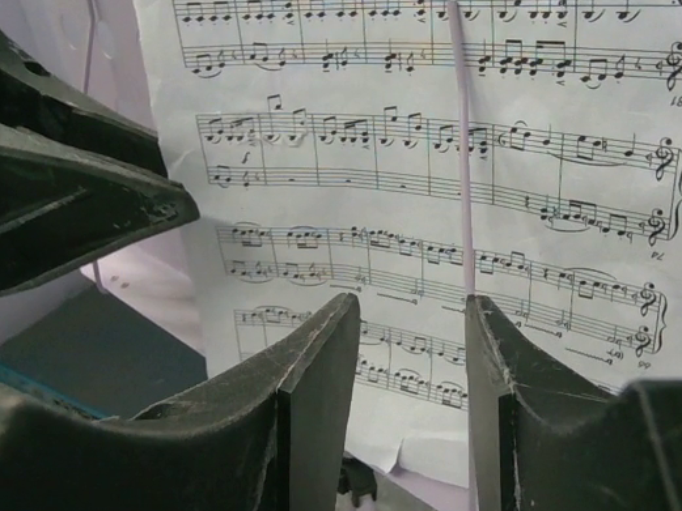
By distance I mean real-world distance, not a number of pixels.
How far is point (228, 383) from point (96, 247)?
15.9cm

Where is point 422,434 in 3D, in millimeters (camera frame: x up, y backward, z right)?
(-73, -230, 33)

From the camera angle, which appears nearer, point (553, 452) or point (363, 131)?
point (553, 452)

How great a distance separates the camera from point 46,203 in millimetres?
222

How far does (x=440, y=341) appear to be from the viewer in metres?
0.22

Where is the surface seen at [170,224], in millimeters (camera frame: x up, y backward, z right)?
(12, -223, -62)

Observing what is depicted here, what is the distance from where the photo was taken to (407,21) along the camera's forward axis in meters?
0.18

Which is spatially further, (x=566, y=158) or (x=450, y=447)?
(x=450, y=447)

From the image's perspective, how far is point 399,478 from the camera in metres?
0.24

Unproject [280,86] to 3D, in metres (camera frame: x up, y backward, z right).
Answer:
(0.065, -0.222, -0.022)

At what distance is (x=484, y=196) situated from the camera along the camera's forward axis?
0.18 m

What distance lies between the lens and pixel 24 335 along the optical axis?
0.93 metres

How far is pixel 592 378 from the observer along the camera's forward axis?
0.602ft

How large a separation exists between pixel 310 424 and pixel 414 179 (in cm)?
12.3

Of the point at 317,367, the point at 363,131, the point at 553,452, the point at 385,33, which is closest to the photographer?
the point at 553,452

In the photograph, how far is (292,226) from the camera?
0.24 m

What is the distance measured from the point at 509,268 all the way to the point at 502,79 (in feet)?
0.21

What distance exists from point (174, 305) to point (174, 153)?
14.3cm

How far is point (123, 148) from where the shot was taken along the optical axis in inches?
9.50

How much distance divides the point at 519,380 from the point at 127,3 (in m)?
0.29

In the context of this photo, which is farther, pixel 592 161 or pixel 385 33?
pixel 385 33

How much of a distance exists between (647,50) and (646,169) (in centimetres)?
3.2

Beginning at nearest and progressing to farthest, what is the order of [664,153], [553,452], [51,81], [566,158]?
[553,452], [664,153], [566,158], [51,81]
